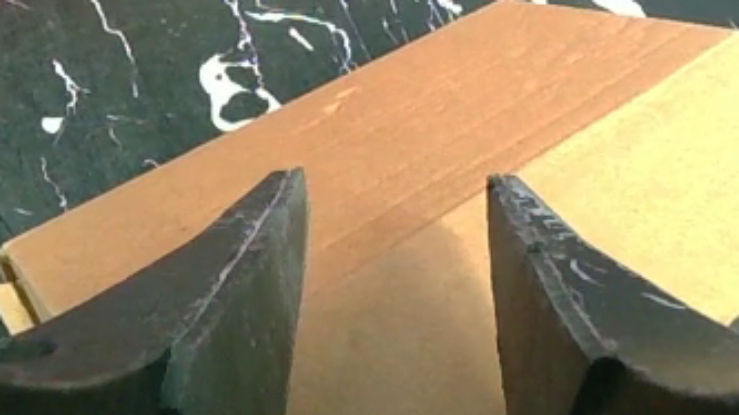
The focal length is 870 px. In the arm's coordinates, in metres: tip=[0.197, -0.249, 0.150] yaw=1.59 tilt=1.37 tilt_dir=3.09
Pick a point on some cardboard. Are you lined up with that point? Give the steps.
Cardboard: at (704, 152)
Spot straight below the gripper: (363, 226)
Gap right in the image: about 0.069 m
Gap up in the image: about 0.020 m
Image right, in the arm's axes = (cos(yaw), sin(yaw)) = (cos(1.59), sin(1.59)) = (-0.019, 1.000)
Image up, in the arm's axes = (-sin(yaw), cos(yaw)) = (-1.000, -0.019)
Move = gap right * image right + gap up * image up = 0.069 * (-0.019, 1.000) + 0.020 * (-1.000, -0.019) = (-0.021, 0.069) m
Goal = tip + move = (0.197, -0.249) + (-0.021, 0.069) = (0.176, -0.180) m
Distance to move = sqrt((-0.021)^2 + 0.069^2) = 0.072 m
Lined up (within 0.02 m)? 0.072 >= 0.02, so no
